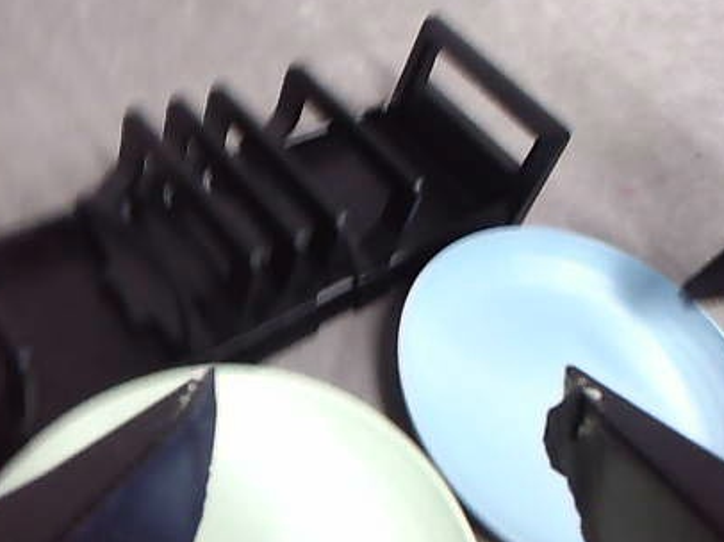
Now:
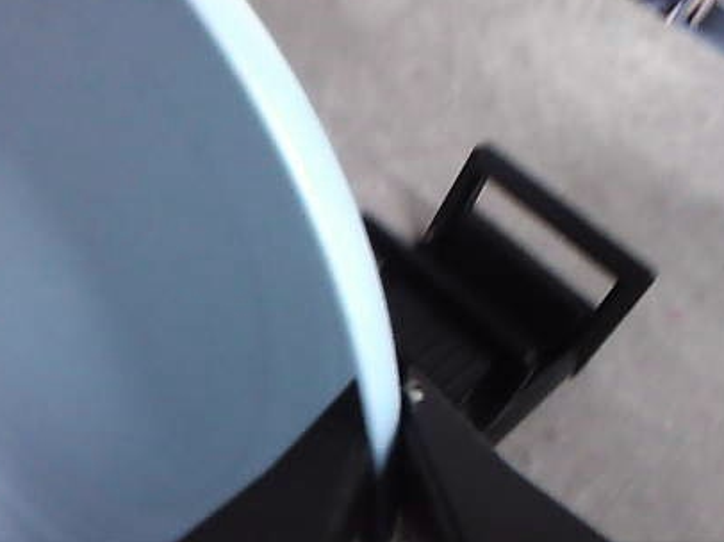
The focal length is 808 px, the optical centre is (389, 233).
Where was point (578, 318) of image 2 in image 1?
[506, 174]
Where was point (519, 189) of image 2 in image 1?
[460, 53]
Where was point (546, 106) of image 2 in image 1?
[550, 1]
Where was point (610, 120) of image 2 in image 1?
[616, 17]
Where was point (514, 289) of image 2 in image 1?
[456, 150]
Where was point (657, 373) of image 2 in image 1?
[594, 238]
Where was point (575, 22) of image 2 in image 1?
out of view
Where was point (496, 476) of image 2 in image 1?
on the gripper
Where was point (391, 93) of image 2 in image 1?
out of view
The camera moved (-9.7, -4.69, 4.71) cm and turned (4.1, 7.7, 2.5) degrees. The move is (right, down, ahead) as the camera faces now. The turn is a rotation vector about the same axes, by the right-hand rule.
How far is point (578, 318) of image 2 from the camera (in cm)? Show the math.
In image 1: (506, 174)
Lens distortion: small
Without the rotation = (506, 174) rotated by (-4.1, -7.7, -2.5) degrees = (395, 230)
Parallax in x = 395 - 578 = -183 px
Pixels from centre = 395 - 389 = 6 px
Depth = (focal length × move right - pixels from centre × move ahead) / parallax = (808 × (-9.7) - 6 × 4.71) / (-183) = (-7837.6 - 28.26) / (-183) = -7865.86 / (-183) = 43.0 cm
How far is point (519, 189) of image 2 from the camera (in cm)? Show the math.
In image 1: (460, 53)
Lens distortion: small
Without the rotation = (460, 53) rotated by (-4.1, -7.7, -2.5) degrees = (344, 113)
Parallax in x = 344 - 519 = -175 px
Pixels from centre = 344 - 389 = -45 px
Depth = (focal length × move right - pixels from centre × move ahead) / parallax = (808 × (-9.7) - (-45) × 4.71) / (-175) = (-7837.6 - (-211.95)) / (-175) = -7625.65 / (-175) = 43.6 cm
